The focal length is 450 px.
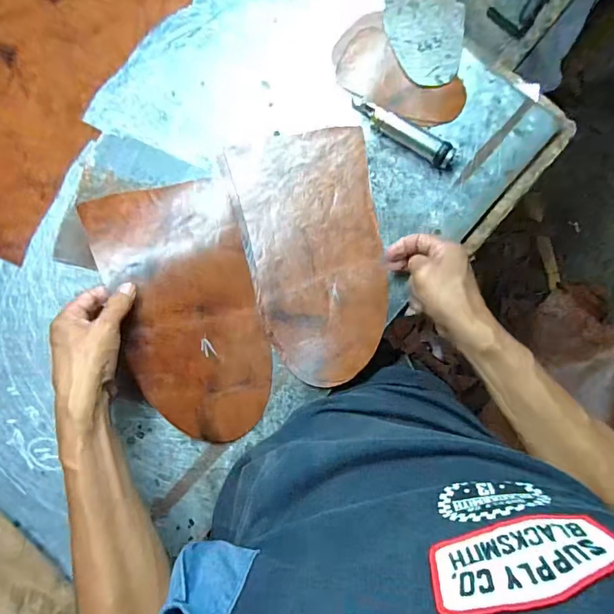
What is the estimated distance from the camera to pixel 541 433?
37.0 cm

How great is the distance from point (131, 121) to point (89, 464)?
39.8 centimetres

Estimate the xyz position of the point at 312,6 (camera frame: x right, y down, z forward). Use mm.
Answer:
(7, -377, 586)

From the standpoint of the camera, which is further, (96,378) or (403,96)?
(403,96)

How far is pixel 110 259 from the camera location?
18.38 inches

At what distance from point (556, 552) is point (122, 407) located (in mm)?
432

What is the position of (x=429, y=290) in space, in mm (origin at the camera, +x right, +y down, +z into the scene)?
(116, -15, 425)

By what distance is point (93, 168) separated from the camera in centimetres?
53.2

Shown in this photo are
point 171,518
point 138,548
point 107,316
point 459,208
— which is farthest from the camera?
point 459,208

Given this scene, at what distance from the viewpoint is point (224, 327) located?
50.3 cm

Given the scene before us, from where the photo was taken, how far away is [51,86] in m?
0.55

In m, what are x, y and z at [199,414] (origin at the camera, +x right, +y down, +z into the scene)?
(-0.116, 0.116, 0.475)

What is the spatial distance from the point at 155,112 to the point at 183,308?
250 millimetres

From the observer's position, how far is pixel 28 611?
0.45 m

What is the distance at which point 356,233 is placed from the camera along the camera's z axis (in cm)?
53.7

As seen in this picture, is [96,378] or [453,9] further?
[453,9]

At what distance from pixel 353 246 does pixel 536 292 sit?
1.12 meters

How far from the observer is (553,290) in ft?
4.80

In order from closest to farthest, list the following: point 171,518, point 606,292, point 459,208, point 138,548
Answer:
point 138,548
point 171,518
point 459,208
point 606,292

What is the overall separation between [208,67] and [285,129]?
123 mm

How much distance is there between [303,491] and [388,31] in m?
0.55

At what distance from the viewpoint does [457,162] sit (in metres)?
0.55
